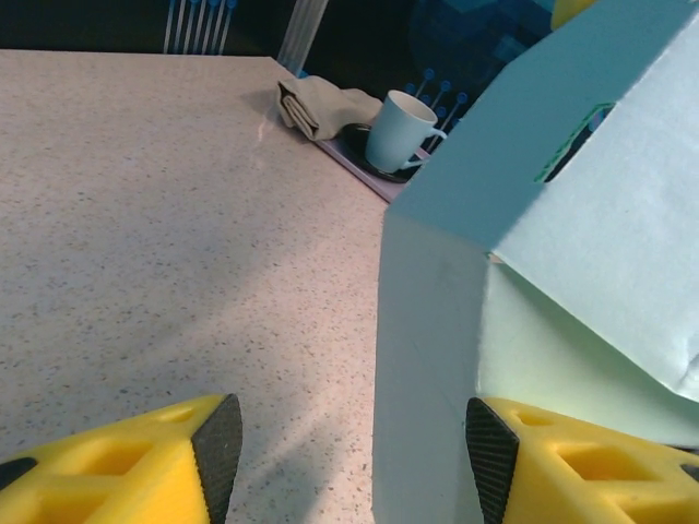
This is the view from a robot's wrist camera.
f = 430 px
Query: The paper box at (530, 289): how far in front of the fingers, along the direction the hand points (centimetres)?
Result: 0.9 centimetres
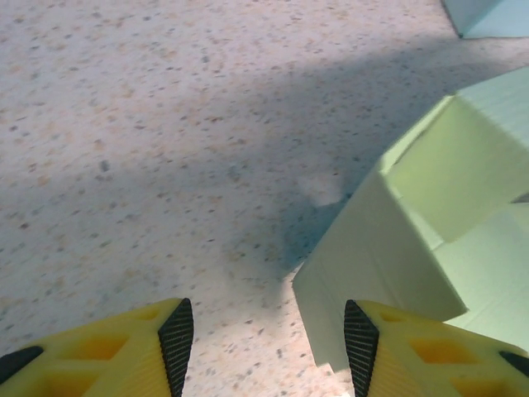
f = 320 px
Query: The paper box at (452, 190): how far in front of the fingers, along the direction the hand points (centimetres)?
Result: 4.0 centimetres
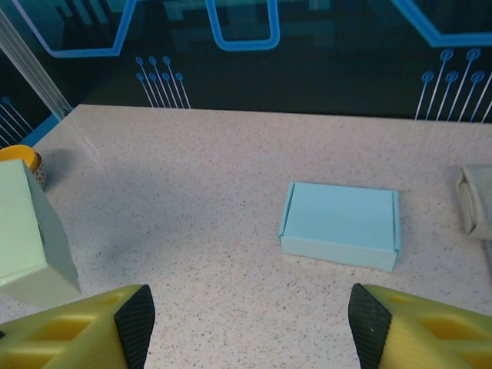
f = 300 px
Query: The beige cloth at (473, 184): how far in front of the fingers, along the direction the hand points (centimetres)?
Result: 28.8 centimetres
